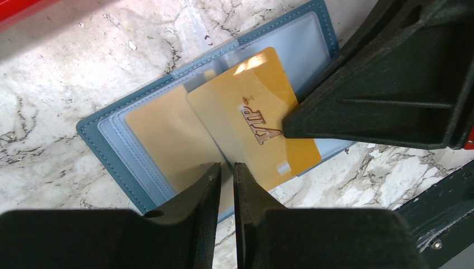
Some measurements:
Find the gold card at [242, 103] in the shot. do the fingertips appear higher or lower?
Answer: lower
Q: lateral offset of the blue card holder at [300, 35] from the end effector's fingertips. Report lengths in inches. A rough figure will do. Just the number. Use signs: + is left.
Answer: -2
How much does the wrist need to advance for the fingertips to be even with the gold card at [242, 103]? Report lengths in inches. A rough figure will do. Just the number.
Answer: 1
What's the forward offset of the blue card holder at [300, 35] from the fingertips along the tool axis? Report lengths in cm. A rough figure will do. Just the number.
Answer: 6
